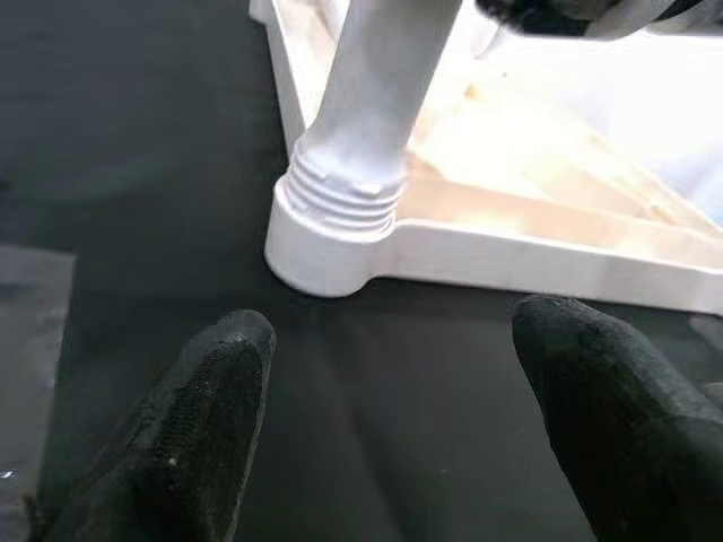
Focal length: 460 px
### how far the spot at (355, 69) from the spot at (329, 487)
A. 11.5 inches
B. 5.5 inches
B.

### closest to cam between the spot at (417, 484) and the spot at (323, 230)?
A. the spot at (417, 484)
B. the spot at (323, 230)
A.

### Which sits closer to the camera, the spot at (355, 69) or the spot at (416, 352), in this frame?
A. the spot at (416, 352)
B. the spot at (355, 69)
B.

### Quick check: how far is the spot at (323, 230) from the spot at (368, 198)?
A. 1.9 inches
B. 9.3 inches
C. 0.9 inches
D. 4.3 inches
C.

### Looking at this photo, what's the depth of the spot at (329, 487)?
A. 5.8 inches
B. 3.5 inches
A.

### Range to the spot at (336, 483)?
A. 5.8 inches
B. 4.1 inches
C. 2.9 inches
A.

